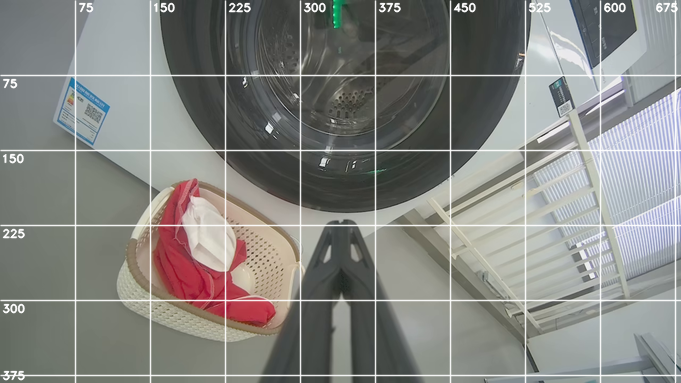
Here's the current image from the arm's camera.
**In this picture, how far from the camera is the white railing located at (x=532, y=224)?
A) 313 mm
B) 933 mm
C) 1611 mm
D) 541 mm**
C)

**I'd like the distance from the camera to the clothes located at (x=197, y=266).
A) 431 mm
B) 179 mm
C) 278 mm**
A)

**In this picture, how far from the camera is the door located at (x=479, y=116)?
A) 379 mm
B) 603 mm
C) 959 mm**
A)

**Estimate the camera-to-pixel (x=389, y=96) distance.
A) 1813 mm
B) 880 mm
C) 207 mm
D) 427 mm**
D)

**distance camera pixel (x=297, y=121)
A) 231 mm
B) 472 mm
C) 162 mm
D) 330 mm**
B)

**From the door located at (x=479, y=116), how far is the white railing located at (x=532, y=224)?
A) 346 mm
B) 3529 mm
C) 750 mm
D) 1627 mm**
D)

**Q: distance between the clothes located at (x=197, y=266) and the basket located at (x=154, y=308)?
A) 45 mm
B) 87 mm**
B)

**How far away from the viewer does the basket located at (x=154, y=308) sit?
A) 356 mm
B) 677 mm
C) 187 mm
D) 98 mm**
A)

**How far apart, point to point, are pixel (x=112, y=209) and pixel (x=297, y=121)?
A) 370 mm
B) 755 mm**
A)

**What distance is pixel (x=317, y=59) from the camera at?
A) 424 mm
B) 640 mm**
A)

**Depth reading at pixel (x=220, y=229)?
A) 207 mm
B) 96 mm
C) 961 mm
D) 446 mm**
D)

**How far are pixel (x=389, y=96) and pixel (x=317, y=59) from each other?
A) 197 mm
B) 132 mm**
B)

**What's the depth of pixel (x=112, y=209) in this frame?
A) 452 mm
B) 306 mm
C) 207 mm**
A)

